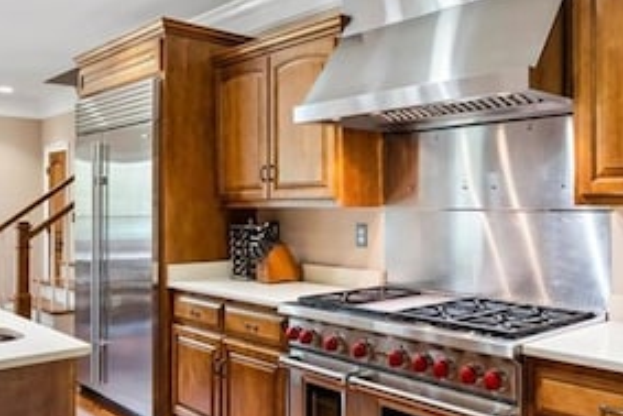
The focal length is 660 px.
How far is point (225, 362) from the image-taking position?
3432 millimetres

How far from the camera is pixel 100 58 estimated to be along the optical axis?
4.40 m

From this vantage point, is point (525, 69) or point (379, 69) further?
point (379, 69)

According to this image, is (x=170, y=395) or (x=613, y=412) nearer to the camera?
(x=613, y=412)

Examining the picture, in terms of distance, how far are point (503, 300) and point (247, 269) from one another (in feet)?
5.60

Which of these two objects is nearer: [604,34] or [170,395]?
[604,34]

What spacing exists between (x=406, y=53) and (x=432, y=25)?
0.16 meters

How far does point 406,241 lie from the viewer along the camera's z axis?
330cm

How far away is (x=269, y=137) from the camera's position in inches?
142

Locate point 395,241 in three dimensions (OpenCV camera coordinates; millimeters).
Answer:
(435, 167, 3366)

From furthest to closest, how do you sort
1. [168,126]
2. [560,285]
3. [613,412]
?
1. [168,126]
2. [560,285]
3. [613,412]

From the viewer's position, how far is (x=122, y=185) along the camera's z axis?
13.6 feet

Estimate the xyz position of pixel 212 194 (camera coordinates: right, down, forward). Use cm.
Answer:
(-60, -8, 407)

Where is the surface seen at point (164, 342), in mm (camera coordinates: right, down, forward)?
(-846, 776, 3897)

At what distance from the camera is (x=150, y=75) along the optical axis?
3919 mm

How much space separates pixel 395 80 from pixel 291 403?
1.50 meters

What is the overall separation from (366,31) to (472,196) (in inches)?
35.4

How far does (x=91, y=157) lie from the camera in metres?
4.41

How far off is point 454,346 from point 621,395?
580mm

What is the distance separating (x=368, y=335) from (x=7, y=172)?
702 centimetres

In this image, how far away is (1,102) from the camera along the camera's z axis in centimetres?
824

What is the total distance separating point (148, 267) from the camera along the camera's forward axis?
395 centimetres

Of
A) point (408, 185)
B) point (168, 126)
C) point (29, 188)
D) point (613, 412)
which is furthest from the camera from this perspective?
point (29, 188)
